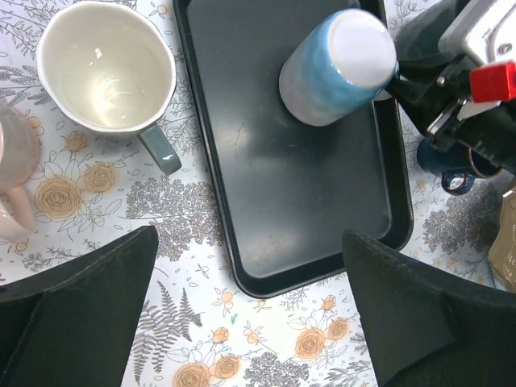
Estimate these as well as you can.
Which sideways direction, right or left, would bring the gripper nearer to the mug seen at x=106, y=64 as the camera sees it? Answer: left
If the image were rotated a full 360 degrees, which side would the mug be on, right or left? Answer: left
